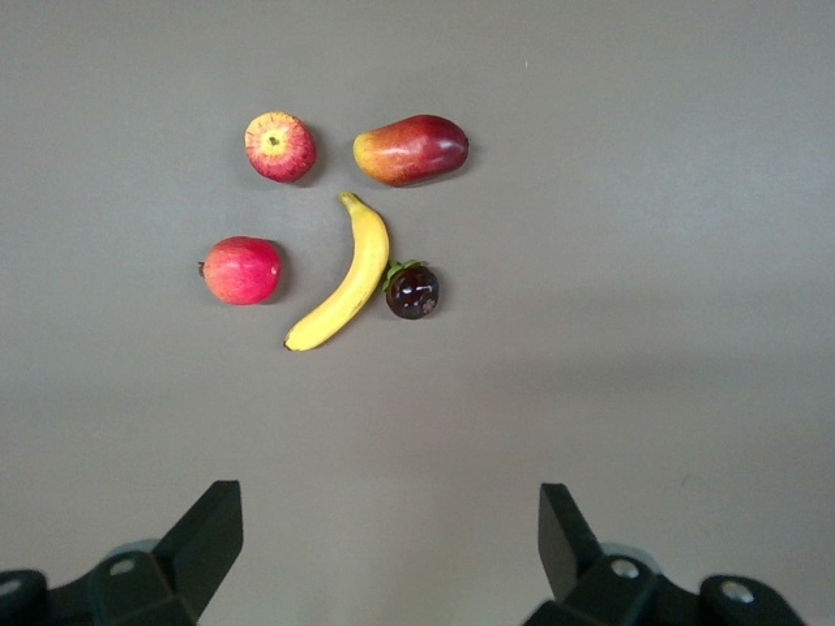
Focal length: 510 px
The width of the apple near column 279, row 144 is 6.8 cm.
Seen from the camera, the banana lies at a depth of 56.3 cm.
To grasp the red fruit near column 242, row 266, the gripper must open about 8.3 cm.
